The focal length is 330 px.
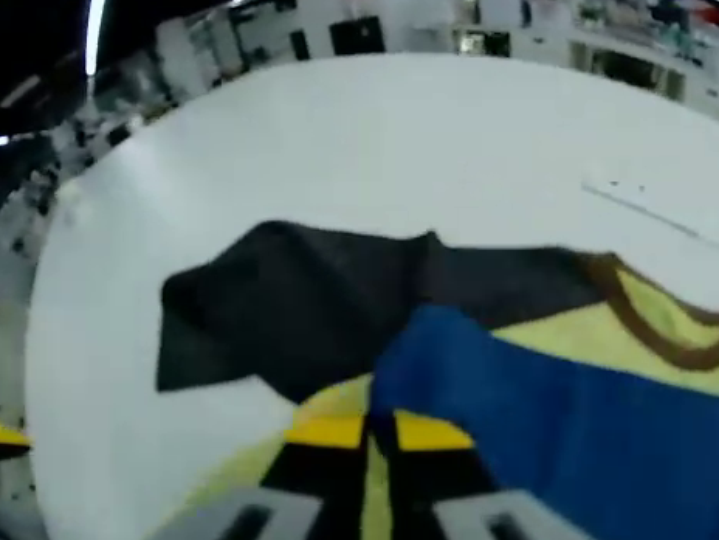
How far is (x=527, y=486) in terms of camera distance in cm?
10.8

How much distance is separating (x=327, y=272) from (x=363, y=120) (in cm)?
32.5

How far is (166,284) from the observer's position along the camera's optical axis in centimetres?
24.1

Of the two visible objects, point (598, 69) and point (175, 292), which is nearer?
point (175, 292)

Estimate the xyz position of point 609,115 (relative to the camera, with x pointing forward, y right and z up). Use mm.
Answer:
(369, 405, 249)

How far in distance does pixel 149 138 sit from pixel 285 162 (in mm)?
816

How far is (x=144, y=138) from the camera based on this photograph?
0.893 m

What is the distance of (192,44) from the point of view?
3.908m

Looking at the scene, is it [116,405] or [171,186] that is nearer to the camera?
[116,405]

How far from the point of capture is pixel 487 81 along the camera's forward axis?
53.9 centimetres

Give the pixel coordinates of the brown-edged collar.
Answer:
(660,325)

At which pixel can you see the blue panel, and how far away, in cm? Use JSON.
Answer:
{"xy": [606, 449], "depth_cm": 10.5}

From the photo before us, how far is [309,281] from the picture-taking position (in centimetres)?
23.1

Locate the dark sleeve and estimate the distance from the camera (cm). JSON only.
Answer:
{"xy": [304, 301], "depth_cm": 21.9}

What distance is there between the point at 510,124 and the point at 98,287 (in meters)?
0.565

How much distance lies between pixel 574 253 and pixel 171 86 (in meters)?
5.868

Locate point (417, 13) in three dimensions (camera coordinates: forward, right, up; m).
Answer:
(1.926, 0.433, 1.997)

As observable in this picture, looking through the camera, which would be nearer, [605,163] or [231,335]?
[231,335]

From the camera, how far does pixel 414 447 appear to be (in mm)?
80

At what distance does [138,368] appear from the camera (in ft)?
0.674
